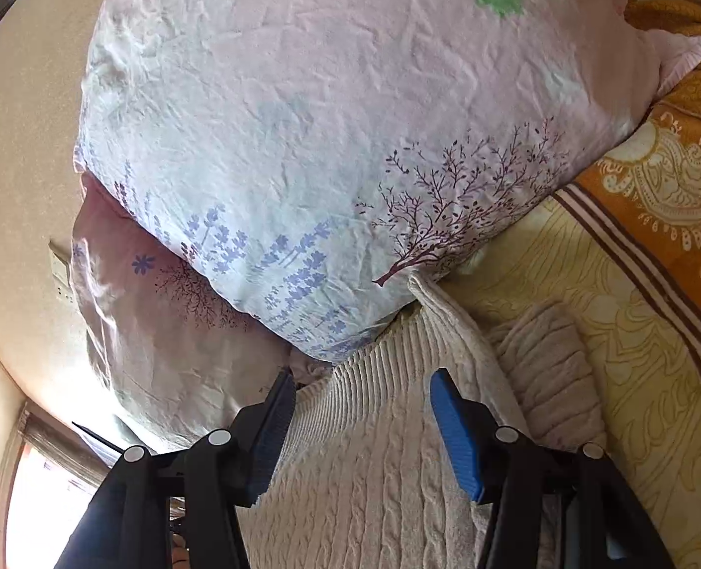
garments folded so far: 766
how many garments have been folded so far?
766 garments have been folded so far.

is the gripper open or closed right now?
it's open

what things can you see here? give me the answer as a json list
["pillow with tree and flower print", "pinkish pillow", "beige cable-knit sweater", "yellow and orange patterned bedspread", "wall", "black gripper"]

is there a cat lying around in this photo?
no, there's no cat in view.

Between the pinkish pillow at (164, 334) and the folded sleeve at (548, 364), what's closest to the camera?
the folded sleeve

